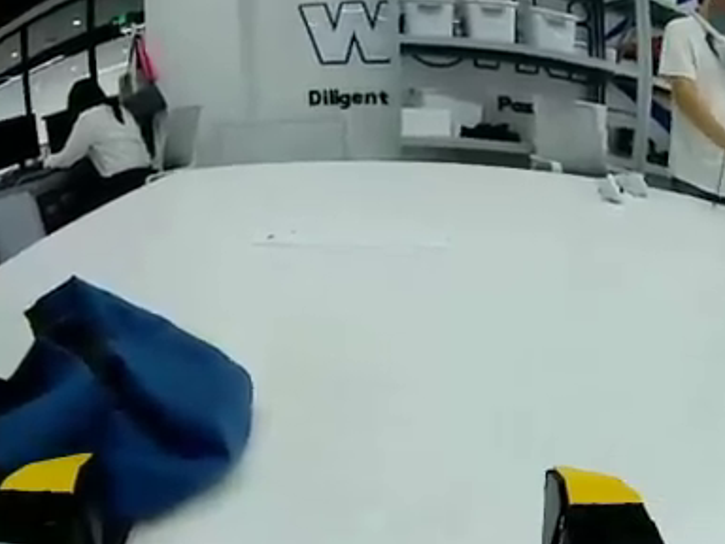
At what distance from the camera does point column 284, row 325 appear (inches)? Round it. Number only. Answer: 13
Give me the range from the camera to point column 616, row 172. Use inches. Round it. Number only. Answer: 72
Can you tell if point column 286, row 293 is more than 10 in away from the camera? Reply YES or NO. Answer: YES
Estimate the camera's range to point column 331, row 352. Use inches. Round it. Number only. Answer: 12
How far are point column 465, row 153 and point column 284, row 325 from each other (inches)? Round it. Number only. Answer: 89
